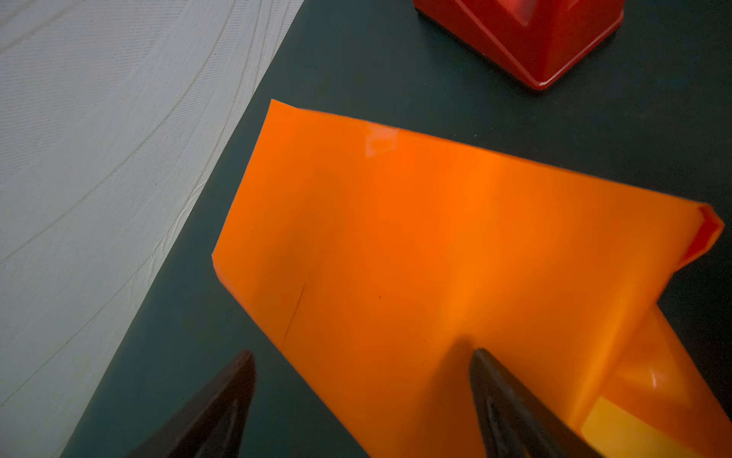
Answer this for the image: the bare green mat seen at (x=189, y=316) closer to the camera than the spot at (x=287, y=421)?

No.

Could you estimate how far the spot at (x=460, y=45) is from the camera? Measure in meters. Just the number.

0.210

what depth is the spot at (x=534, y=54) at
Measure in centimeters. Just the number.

15.8

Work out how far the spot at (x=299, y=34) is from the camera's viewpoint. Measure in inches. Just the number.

12.6

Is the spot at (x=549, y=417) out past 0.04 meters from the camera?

Yes.

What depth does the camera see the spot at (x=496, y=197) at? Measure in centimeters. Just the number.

10.1

